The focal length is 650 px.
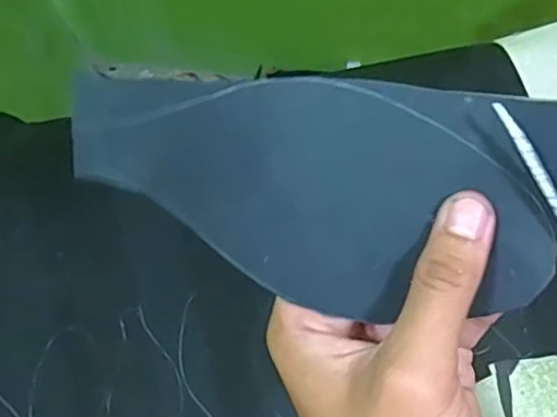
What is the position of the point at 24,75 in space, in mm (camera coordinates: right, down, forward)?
(-528, -275, 1422)

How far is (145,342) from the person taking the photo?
2.276 feet

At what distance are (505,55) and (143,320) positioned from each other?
0.532 m

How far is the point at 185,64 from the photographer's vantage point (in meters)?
1.682

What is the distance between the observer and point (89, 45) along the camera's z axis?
1609mm

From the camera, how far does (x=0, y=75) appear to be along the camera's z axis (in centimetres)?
134.0

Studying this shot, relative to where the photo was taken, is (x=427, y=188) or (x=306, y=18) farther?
(x=306, y=18)

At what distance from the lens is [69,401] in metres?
0.677

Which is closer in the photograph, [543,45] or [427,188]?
[427,188]

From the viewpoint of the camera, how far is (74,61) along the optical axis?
1.608 metres

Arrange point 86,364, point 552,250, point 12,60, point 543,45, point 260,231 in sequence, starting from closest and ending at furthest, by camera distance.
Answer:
point 552,250 → point 260,231 → point 86,364 → point 543,45 → point 12,60

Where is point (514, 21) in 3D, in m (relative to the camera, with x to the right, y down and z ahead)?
(0.491, -0.388, 1.331)

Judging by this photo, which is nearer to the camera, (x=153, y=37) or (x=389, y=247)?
(x=389, y=247)

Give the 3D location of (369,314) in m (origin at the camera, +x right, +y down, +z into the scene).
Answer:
(0.032, 0.038, 0.226)

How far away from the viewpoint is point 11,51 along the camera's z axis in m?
1.353

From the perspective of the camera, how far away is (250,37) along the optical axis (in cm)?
155.2

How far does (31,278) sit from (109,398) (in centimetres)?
16.4

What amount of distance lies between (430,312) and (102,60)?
1.589 metres

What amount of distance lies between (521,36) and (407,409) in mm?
742

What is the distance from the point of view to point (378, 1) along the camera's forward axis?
1.371m

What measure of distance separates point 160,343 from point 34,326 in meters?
0.136

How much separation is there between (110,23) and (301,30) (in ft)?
1.441

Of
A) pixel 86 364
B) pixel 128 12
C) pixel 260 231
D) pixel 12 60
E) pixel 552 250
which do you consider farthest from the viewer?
pixel 128 12
